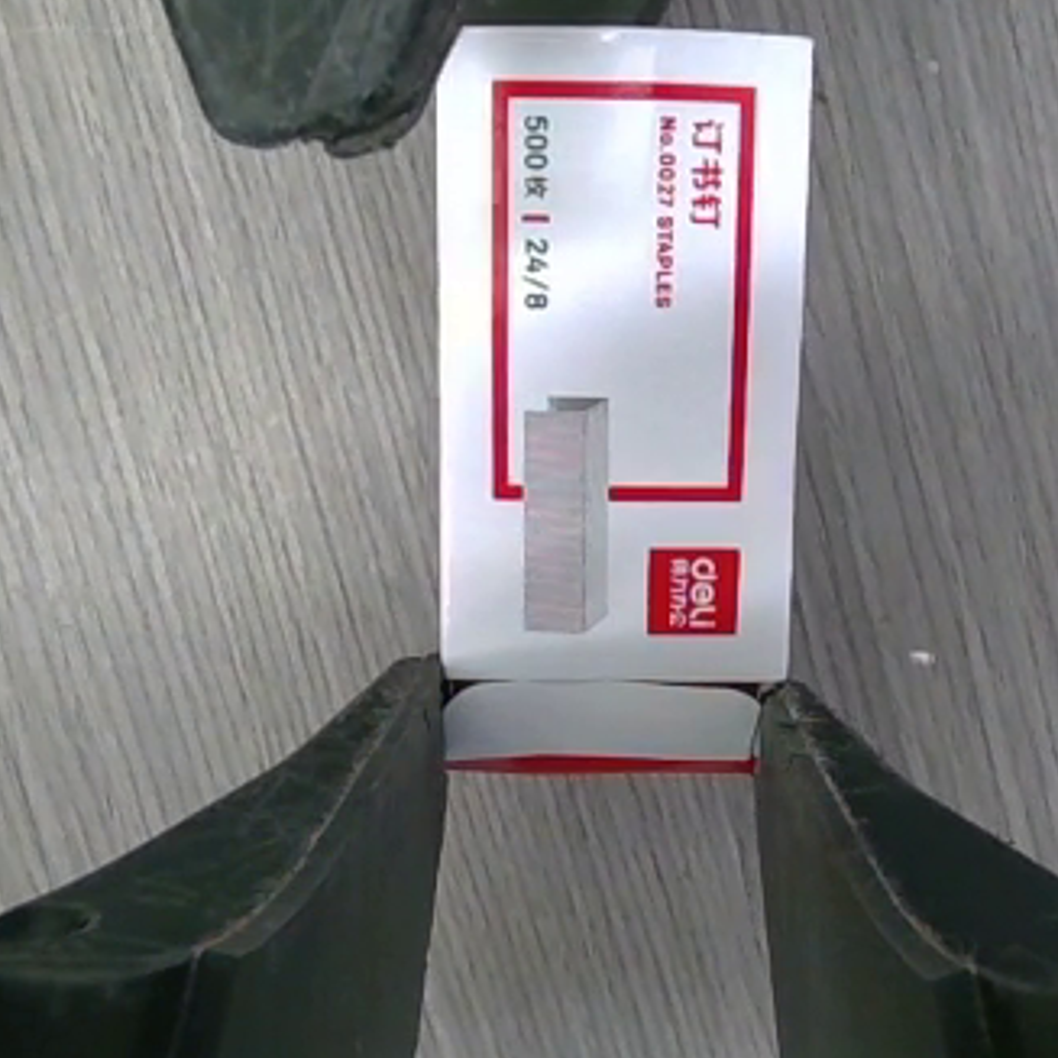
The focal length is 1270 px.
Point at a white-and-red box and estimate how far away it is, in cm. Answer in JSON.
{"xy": [622, 166], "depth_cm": 12.8}
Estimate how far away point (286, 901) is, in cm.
8.1
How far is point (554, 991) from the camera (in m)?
0.20
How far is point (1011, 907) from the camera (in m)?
0.08
